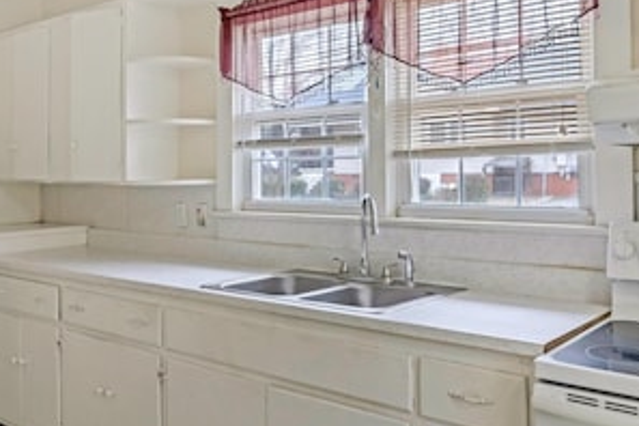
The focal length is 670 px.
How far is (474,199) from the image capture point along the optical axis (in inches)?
96.6

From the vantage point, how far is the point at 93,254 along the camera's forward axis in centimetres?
362

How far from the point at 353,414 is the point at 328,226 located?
3.15 feet

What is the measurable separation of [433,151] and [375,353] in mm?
900

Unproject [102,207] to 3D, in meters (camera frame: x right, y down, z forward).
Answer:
(-1.23, -0.03, 3.90)

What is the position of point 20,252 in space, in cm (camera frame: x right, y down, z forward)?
(-157, 20, 362)

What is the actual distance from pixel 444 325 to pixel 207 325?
0.94m

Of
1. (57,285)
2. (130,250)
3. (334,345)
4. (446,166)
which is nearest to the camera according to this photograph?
(334,345)

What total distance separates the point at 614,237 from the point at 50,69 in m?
3.06

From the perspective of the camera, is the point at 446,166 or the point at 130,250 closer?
the point at 446,166

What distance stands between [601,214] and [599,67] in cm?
46

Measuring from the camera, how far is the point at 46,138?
148 inches

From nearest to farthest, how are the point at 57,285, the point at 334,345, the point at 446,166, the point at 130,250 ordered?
the point at 334,345, the point at 446,166, the point at 57,285, the point at 130,250

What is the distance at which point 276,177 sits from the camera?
314 cm

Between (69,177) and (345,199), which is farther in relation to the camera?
(69,177)

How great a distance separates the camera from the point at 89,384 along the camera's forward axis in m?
2.93

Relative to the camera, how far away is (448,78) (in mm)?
2374

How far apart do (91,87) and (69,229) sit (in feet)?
2.90

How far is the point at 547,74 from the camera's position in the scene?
2.24 meters

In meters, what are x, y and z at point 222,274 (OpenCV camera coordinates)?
(-0.40, 0.25, 2.86)

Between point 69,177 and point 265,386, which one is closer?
point 265,386

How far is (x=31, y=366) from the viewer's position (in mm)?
3243

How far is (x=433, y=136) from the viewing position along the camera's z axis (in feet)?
8.34
